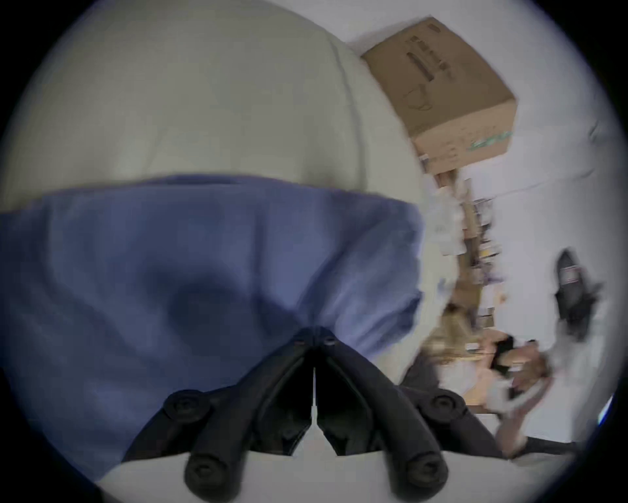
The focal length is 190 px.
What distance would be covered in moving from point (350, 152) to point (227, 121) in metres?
0.14

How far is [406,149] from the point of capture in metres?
0.44

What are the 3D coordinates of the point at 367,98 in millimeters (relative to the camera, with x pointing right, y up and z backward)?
(117, 342, -310)

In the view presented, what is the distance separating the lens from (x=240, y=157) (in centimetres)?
10.7

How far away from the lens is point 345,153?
0.622 ft

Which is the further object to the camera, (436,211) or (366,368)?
(436,211)

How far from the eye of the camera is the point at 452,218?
58.6 centimetres

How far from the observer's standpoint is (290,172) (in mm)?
134

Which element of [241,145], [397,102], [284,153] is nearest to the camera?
[241,145]

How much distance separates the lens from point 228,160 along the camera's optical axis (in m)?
0.10

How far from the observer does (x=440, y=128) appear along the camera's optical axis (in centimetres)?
46.6

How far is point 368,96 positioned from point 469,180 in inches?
55.66

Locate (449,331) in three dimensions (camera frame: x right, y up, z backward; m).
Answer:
(0.840, -0.491, -0.889)

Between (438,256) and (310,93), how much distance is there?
0.55 m

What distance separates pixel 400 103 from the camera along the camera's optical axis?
507mm

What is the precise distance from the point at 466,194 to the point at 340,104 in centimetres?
156.0

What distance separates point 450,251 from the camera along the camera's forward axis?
1.894ft

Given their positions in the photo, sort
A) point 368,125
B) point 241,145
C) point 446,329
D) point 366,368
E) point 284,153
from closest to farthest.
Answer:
1. point 366,368
2. point 241,145
3. point 284,153
4. point 368,125
5. point 446,329

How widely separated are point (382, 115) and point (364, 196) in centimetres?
34.4

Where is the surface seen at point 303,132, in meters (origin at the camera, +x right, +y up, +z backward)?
(-0.010, 0.109, -0.147)

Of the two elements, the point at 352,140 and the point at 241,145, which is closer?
the point at 241,145

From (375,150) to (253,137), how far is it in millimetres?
215

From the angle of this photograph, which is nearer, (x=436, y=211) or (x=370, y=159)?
(x=370, y=159)
